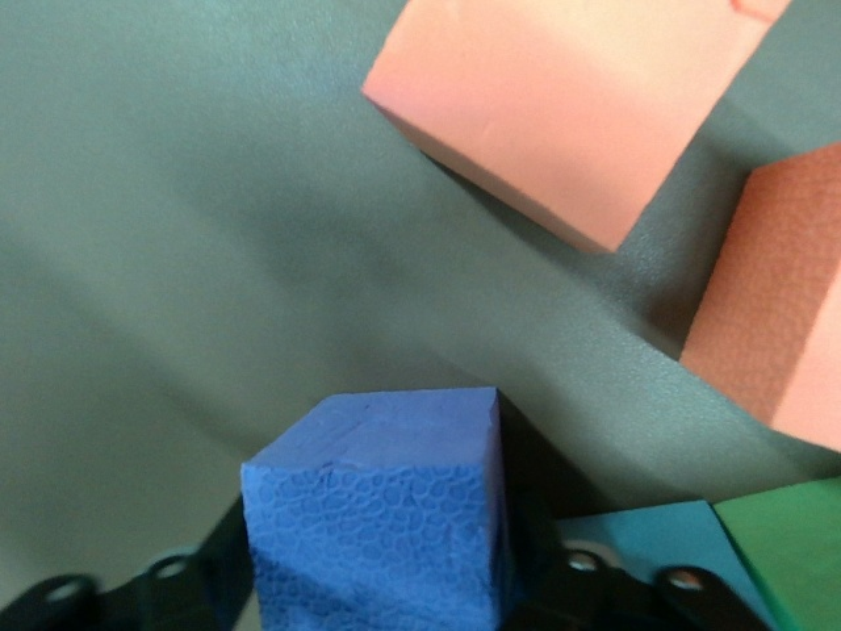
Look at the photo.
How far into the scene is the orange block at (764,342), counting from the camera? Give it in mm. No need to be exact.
108
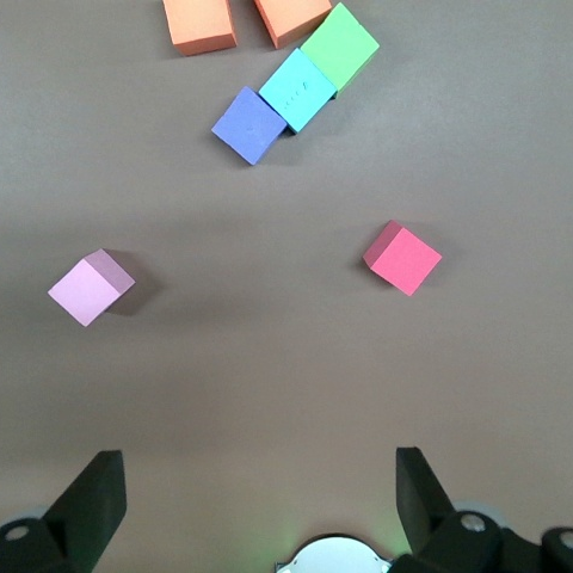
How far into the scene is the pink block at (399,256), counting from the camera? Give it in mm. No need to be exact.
530
